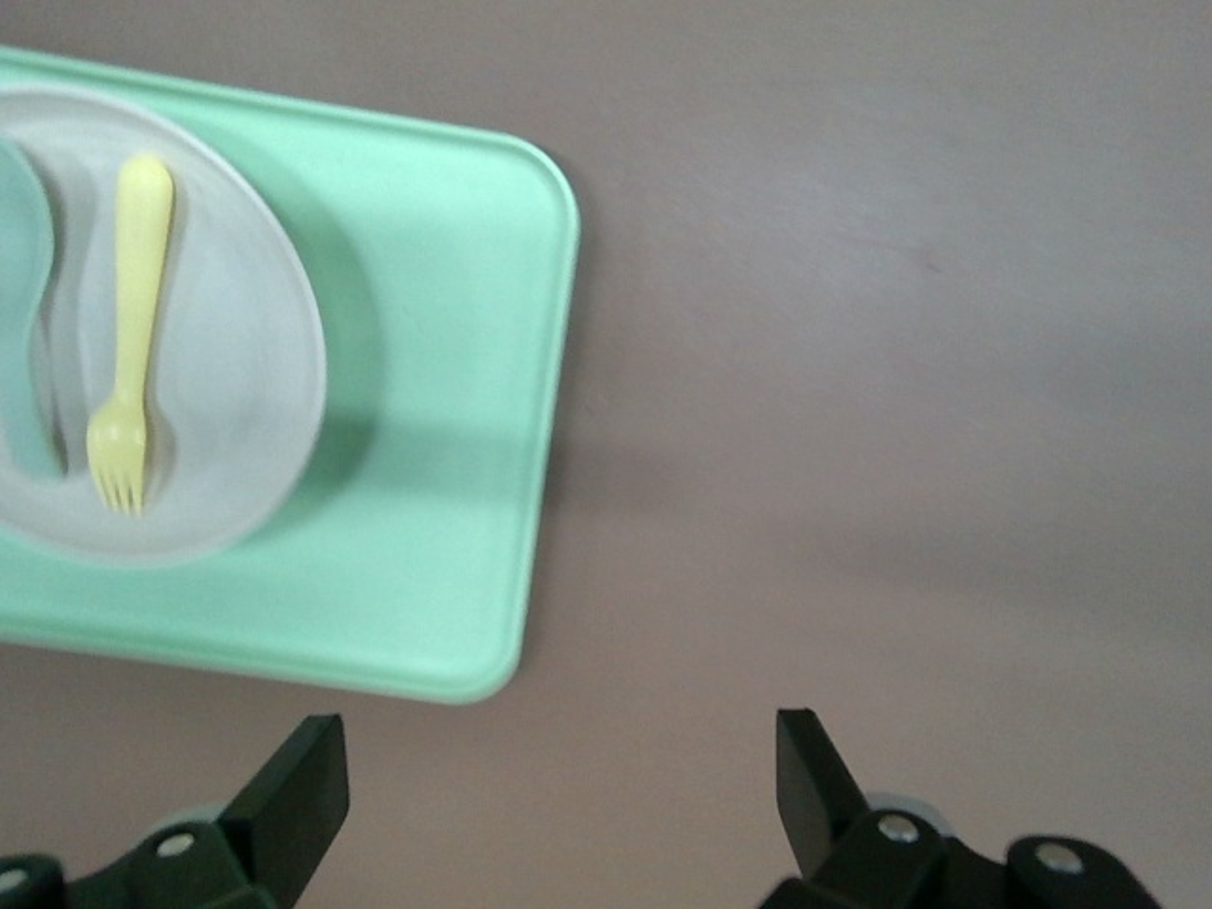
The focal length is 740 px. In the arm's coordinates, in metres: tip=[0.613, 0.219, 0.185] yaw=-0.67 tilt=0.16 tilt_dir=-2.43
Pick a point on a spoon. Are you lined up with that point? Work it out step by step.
Spoon: at (27, 231)
Spot straight below the gripper: (595, 478)
Offset right in the picture ≈ -0.231 m
Offset up in the picture ≈ 0.112 m
Picture right, in the arm's axes = (cos(yaw), sin(yaw)) = (cos(-0.67), sin(-0.67)) = (0.784, -0.621)
Picture up, in the arm's axes = (-sin(yaw), cos(yaw)) = (0.621, 0.784)
Move = offset right · picture right + offset up · picture up = -0.231 · (0.784, -0.621) + 0.112 · (0.621, 0.784) = (-0.112, 0.231) m
Target = tip + move = (0.613, 0.219) + (-0.112, 0.231) = (0.501, 0.450) m
Distance to move = √((-0.112)² + 0.231²) = 0.257 m
Lined up (within 0.02 m)? 0.257 ≥ 0.02, so no
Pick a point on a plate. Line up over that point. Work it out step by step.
Plate: at (237, 355)
Spot straight below the gripper: (595, 478)
Offset right in the picture ≈ -0.158 m
Offset up in the picture ≈ 0.060 m
Picture right, in the arm's axes = (cos(yaw), sin(yaw)) = (cos(-0.67), sin(-0.67)) = (0.784, -0.621)
Picture up, in the arm's axes = (-sin(yaw), cos(yaw)) = (0.621, 0.784)
Move = offset right · picture right + offset up · picture up = -0.158 · (0.784, -0.621) + 0.060 · (0.621, 0.784) = (-0.087, 0.145) m
Target = tip + move = (0.613, 0.219) + (-0.087, 0.145) = (0.526, 0.364) m
Distance to move = √((-0.087)² + 0.145²) = 0.169 m
Lined up to begin with (within 0.02 m)? 0.169 ≥ 0.02, so no
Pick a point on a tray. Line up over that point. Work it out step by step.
Tray: at (385, 582)
Spot straight below the gripper: (595, 478)
Offset right in the picture ≈ -0.104 m
Offset up in the picture ≈ -0.053 m
Picture right, in the arm's axes = (cos(yaw), sin(yaw)) = (cos(-0.67), sin(-0.67)) = (0.784, -0.621)
Picture up, in the arm's axes = (-sin(yaw), cos(yaw)) = (0.621, 0.784)
Move = offset right · picture right + offset up · picture up = -0.104 · (0.784, -0.621) + (-0.053) · (0.621, 0.784) = (-0.114, 0.023) m
Target = tip + move = (0.613, 0.219) + (-0.114, 0.023) = (0.499, 0.242) m
Distance to move = √((-0.114)² + 0.023²) = 0.116 m
Lined up to begin with (within 0.02 m)? 0.116 ≥ 0.02, so no
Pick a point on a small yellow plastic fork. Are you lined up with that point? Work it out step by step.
Small yellow plastic fork: at (144, 180)
Spot straight below the gripper: (595, 478)
Offset right in the picture ≈ -0.181 m
Offset up in the picture ≈ 0.131 m
Picture right, in the arm's axes = (cos(yaw), sin(yaw)) = (cos(-0.67), sin(-0.67)) = (0.784, -0.621)
Picture up, in the arm's axes = (-sin(yaw), cos(yaw)) = (0.621, 0.784)
Move = offset right · picture right + offset up · picture up = -0.181 · (0.784, -0.621) + 0.131 · (0.621, 0.784) = (-0.061, 0.215) m
Target = tip + move = (0.613, 0.219) + (-0.061, 0.215) = (0.552, 0.434) m
Distance to move = √((-0.061)² + 0.215²) = 0.223 m
Lined up (within 0.02 m)? 0.223 ≥ 0.02, so no
